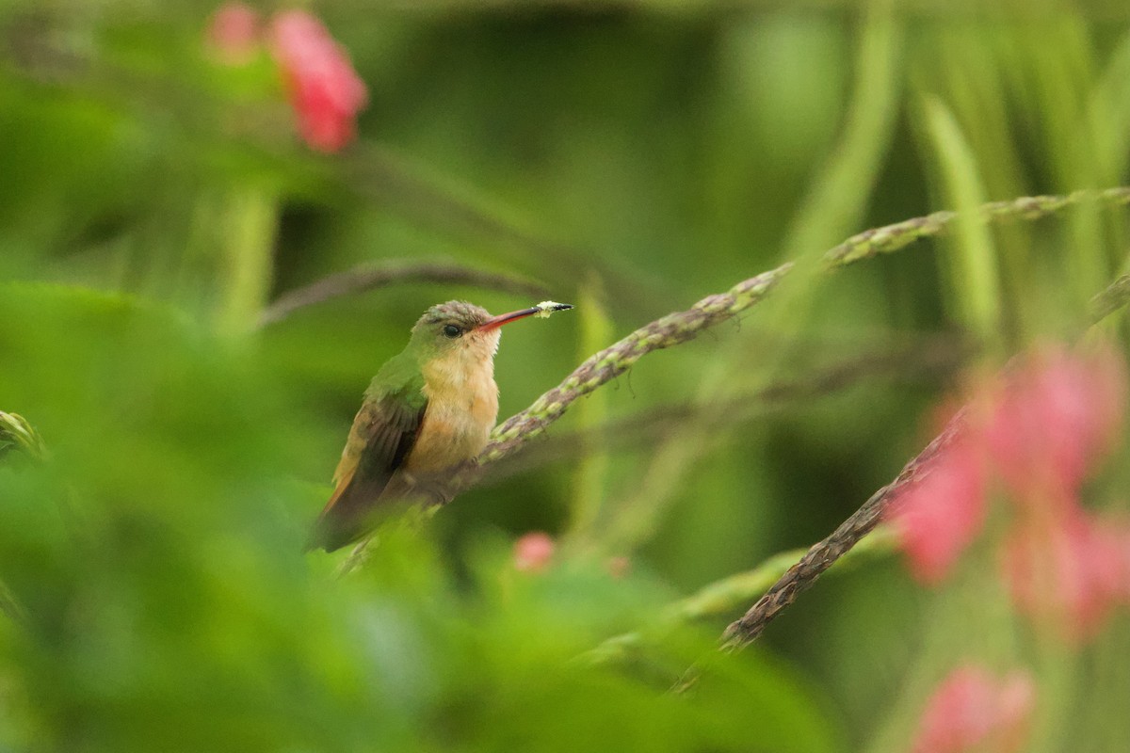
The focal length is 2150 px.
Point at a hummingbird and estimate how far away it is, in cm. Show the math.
Location: (420, 418)
Opposite edges: (326, 549), (547, 300)
Size in pixels = √((547 - 326)² + (549 - 300)²) = 333 px
Real size ≈ 7.0 cm
Distance from the camera = focal length · real size / size in pixels = 2150 · 7.0 / 333 = 45.2 cm
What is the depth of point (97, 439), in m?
0.236
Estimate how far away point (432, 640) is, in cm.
25.9
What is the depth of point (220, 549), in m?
0.241
